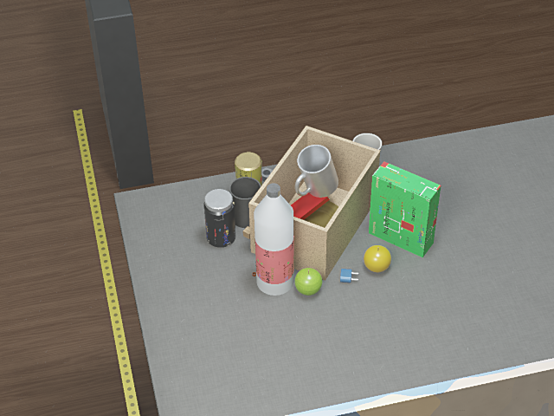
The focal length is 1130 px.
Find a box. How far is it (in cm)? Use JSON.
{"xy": [403, 209], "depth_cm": 266.0}
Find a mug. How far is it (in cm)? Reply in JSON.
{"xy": [243, 198], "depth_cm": 273.6}
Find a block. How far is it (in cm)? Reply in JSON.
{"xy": [307, 205], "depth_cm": 278.5}
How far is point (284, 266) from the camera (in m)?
2.593
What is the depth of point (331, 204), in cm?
283.4
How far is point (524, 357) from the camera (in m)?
2.525
